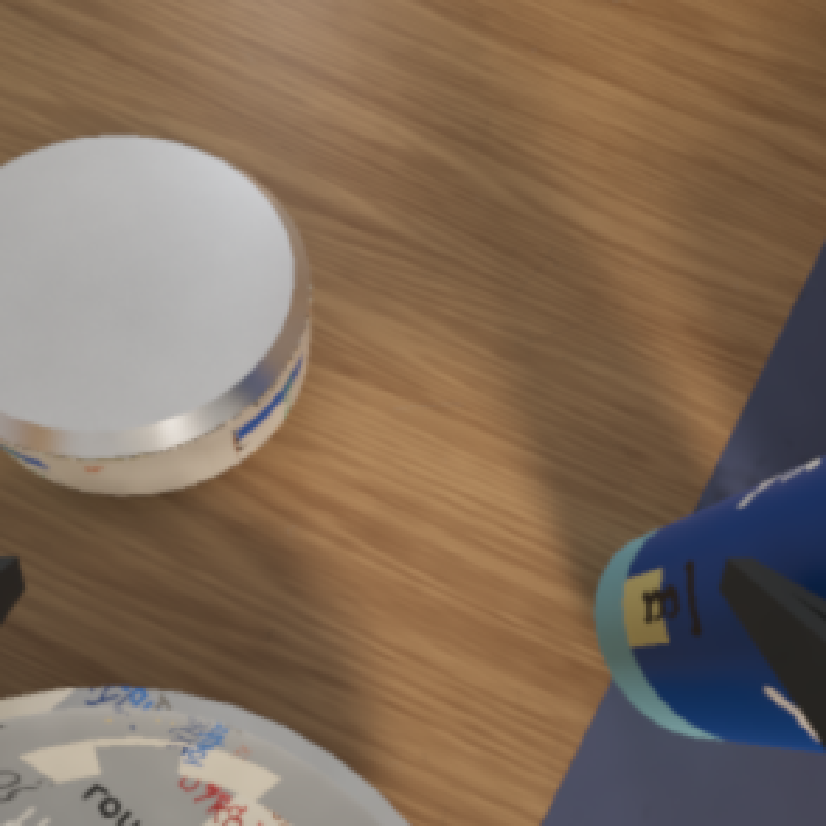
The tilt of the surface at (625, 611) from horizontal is 89 deg.
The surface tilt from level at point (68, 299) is 0 deg.
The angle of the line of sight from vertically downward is 26 deg.
